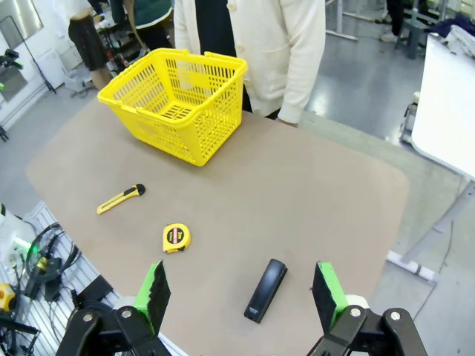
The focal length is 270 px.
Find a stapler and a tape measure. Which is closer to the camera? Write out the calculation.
Stapler: at (266, 288), depth ≈ 43.4 cm
Tape measure: at (176, 236), depth ≈ 54.8 cm
Compare the depths: 43.4 < 54.8
Closer to the camera: stapler
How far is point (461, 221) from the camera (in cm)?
131.0
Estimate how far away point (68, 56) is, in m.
3.227
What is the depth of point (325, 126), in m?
1.964
